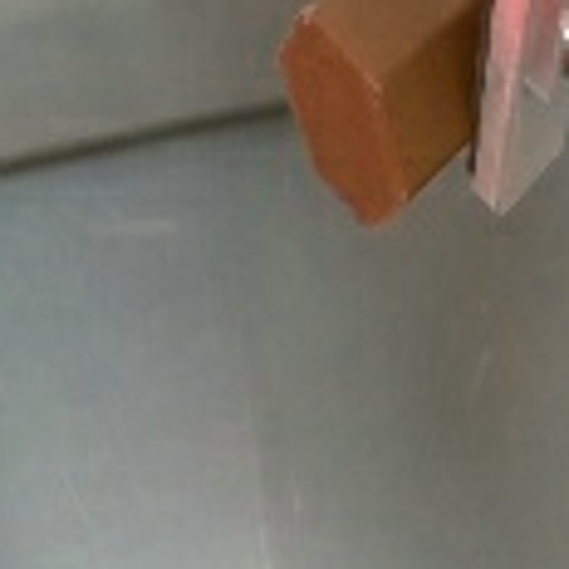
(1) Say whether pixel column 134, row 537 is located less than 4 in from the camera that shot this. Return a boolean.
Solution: False
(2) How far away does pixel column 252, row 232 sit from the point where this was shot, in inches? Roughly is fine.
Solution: Looks like 11 in.
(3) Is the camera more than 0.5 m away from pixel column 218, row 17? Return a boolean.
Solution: False
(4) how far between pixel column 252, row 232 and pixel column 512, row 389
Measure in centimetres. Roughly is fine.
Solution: 10 cm or so.
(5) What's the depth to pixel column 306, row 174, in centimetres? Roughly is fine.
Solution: It's about 28 cm away.
